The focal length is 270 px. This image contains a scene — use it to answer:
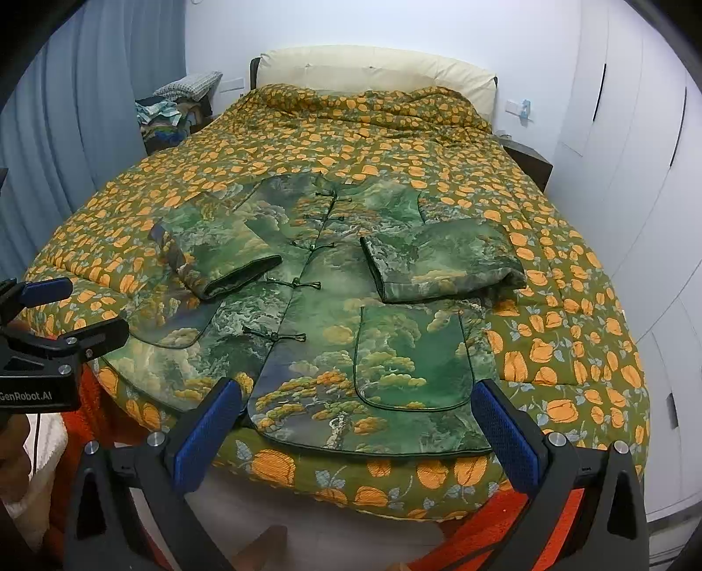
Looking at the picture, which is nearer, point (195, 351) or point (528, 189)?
point (195, 351)

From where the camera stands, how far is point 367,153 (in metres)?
0.875

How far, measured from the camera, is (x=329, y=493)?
0.229 meters

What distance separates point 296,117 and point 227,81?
3.055ft

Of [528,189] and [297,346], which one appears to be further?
[528,189]

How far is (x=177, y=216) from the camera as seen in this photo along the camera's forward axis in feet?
1.432

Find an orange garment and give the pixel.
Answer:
[504, 526]

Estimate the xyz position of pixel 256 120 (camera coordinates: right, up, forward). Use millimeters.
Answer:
(-555, 1011, 1231)

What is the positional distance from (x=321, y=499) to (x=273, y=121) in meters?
1.570

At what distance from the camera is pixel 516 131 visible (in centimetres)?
135.9

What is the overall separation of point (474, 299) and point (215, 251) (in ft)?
1.350

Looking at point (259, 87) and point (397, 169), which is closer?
point (397, 169)

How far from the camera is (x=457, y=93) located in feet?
3.844

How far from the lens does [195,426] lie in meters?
0.076

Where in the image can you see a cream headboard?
[377,66]

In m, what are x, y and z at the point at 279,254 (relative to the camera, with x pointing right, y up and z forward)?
(-0.117, 0.068, 0.413)

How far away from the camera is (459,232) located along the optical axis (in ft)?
1.469

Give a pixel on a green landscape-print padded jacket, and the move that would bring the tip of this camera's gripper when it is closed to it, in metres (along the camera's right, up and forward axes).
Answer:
[332,315], offset (-0.028, 0.012, 0.231)

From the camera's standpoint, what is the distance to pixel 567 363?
1.074 ft

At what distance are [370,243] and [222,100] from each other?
212.0 cm
